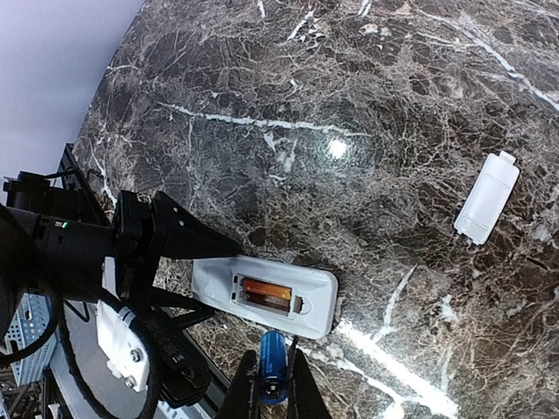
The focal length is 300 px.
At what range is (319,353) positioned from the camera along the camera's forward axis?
20.5 cm

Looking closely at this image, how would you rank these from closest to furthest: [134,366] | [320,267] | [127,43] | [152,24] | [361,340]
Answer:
[134,366]
[361,340]
[320,267]
[152,24]
[127,43]

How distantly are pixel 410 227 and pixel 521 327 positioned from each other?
10.3 centimetres

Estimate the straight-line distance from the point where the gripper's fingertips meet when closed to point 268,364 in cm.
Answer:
0.3

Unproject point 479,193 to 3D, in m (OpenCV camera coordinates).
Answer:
(0.132, -0.011, 0.158)

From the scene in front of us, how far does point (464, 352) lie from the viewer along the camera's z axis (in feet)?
0.494

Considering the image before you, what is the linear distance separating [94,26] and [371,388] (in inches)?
27.53

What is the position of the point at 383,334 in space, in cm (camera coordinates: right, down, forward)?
(7.6, 8.5, 18.2)

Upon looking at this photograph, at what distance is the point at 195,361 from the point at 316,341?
0.348 ft

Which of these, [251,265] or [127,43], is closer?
[251,265]

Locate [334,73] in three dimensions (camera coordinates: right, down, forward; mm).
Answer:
(51, -112, 225)

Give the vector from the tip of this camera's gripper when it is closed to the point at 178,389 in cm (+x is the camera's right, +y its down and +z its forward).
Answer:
(-4.5, 3.5, 2.8)

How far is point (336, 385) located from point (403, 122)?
0.198 m

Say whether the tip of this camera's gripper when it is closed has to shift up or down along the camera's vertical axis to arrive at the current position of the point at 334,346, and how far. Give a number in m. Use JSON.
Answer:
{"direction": "down", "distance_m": 0.048}

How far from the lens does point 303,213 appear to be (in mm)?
226

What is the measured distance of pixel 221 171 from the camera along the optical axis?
0.906ft

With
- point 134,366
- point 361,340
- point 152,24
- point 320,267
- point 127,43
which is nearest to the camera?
point 134,366

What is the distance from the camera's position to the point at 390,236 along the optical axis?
189 millimetres

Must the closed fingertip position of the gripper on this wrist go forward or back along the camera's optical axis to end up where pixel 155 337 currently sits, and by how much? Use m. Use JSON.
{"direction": "forward", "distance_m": 0.043}

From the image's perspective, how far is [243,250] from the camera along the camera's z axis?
25.3cm

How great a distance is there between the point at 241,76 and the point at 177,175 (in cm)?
12.4

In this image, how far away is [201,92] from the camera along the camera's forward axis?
0.309 meters

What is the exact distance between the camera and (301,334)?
19.6 cm

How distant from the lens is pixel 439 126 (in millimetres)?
177

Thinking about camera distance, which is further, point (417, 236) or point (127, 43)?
point (127, 43)

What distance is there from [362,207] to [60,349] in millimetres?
652

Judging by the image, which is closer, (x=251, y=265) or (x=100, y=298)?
(x=100, y=298)
